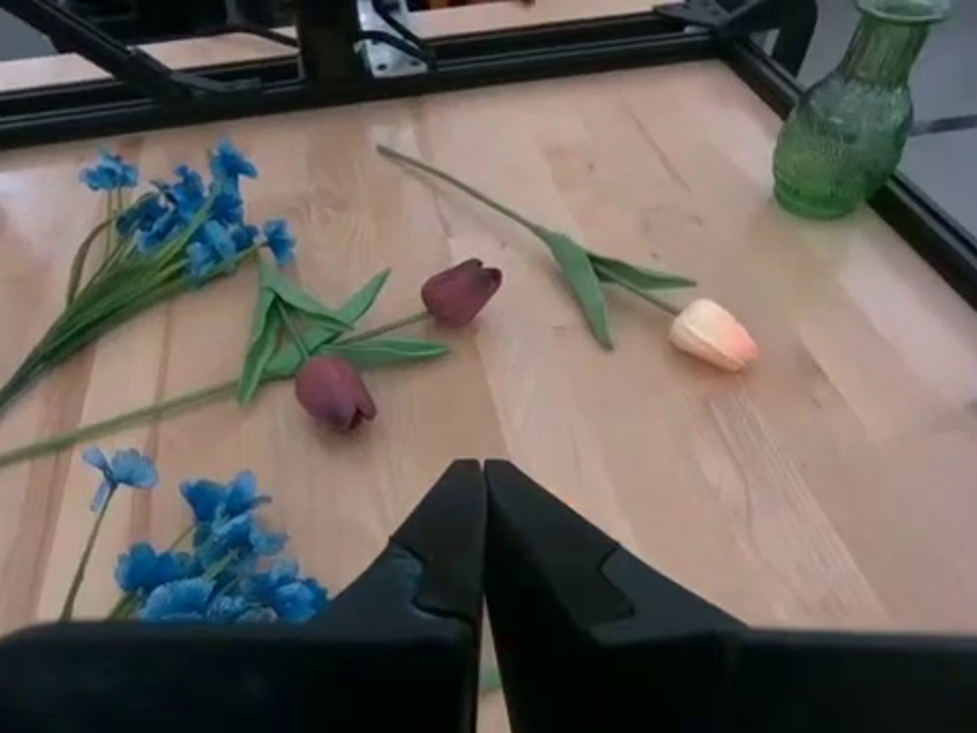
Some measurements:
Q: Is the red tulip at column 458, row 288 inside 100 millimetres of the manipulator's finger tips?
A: no
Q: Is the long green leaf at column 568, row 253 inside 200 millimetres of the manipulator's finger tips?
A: no
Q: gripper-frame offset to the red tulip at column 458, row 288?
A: 9 millimetres to the right; 34 millimetres down; 280 millimetres forward
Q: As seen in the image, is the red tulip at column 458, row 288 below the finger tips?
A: no
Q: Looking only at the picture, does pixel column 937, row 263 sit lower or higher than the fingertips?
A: higher
